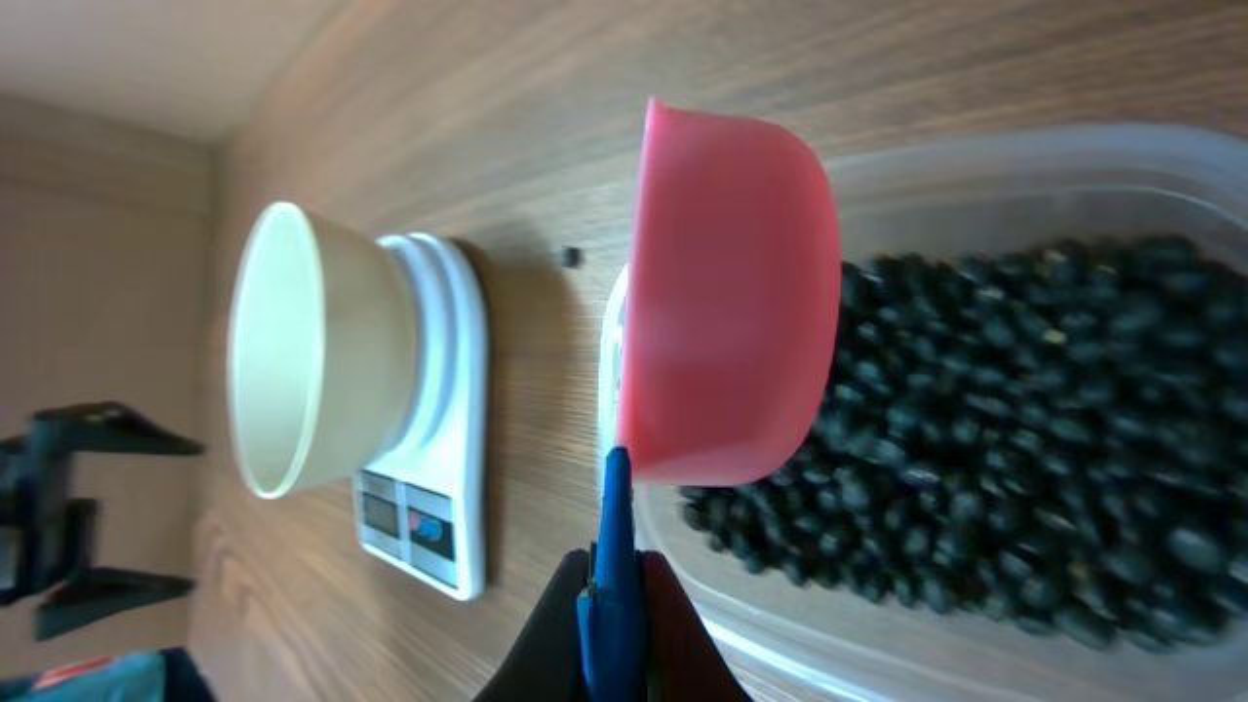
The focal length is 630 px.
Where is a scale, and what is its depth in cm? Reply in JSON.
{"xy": [418, 486], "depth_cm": 39.2}
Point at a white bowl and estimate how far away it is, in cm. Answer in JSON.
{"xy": [322, 314], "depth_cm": 29.8}
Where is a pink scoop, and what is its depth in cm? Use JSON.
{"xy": [734, 264], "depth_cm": 10.6}
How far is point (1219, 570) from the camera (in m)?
0.121
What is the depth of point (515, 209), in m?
0.365
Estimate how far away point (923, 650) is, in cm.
19.4
